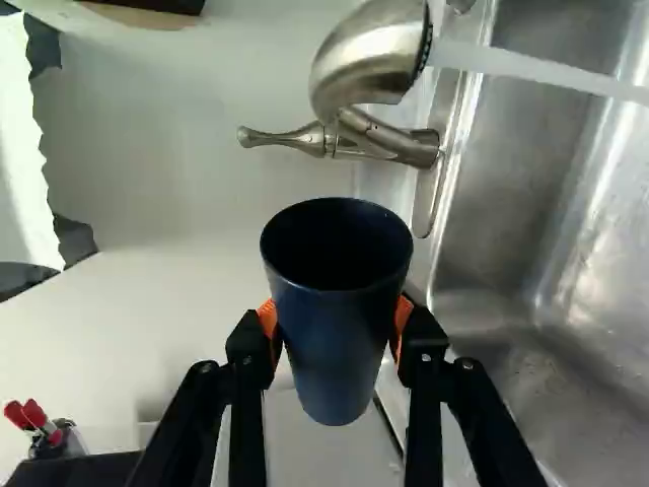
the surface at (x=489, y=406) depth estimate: 0.100 m
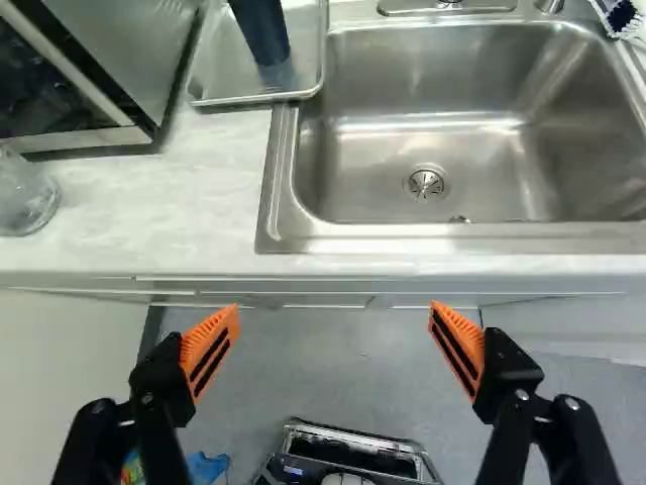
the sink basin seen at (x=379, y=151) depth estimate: 0.590 m
